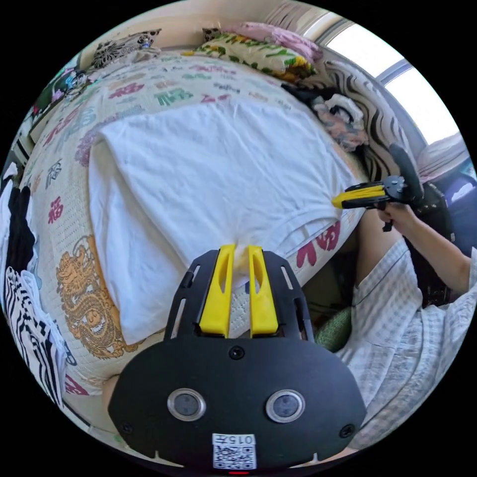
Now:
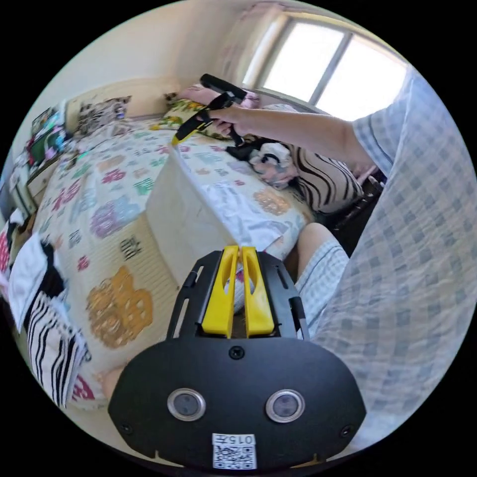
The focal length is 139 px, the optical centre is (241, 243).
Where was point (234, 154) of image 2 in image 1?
[294, 93]
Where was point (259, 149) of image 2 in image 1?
[327, 98]
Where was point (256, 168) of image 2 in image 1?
[321, 117]
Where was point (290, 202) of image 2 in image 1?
[356, 172]
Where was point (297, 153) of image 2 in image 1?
[373, 120]
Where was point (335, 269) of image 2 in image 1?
[407, 278]
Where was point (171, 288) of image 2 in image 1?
hidden
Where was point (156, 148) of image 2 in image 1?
[190, 66]
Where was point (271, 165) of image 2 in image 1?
[340, 120]
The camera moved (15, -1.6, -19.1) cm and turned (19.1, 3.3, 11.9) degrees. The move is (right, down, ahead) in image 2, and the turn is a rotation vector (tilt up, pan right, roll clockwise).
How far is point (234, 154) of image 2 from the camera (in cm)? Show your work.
Match in image 1: (294, 93)
Lens distortion: too large to triangulate
Depth by eye ≈ 92.8 cm
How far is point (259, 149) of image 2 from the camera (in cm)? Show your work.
Match in image 1: (327, 98)
Lens distortion: too large to triangulate
Depth by eye ≈ 93.8 cm
